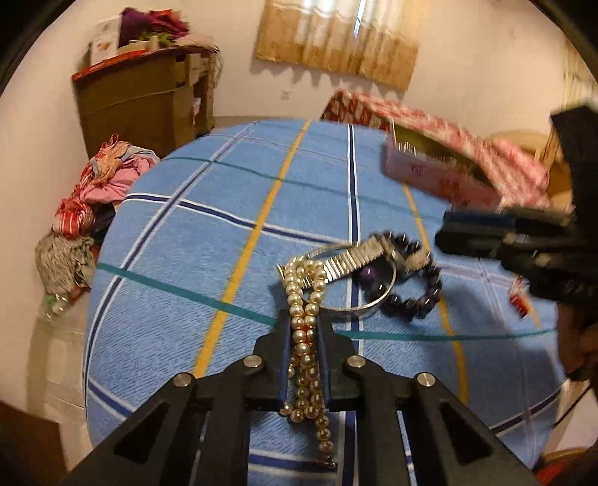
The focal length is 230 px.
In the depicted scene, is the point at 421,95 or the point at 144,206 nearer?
the point at 144,206

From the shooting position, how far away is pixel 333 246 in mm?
179

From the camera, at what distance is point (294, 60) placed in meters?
1.429

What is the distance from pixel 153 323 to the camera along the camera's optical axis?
10.6cm

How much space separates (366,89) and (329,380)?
2.468 meters

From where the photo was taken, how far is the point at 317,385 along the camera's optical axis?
97mm

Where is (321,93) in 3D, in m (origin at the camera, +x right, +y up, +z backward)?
(0.193, 1.556, -1.769)

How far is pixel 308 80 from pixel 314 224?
2.166m

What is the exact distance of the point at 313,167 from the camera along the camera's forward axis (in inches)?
10.15

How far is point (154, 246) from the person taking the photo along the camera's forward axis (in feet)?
0.457

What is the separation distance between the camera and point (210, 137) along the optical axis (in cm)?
26.9

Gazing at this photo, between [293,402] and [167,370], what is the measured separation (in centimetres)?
6.6

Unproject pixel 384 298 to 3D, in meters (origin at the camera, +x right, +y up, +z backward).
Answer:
(0.056, -0.027, -0.146)

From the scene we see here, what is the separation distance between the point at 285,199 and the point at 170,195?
4.22 inches

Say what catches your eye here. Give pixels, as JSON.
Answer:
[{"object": "pearl necklace", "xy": [306, 336]}, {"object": "thin silver bangle", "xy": [356, 310]}]

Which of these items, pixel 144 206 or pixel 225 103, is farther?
pixel 225 103

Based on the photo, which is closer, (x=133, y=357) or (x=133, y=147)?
(x=133, y=357)

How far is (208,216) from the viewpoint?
0.170 meters
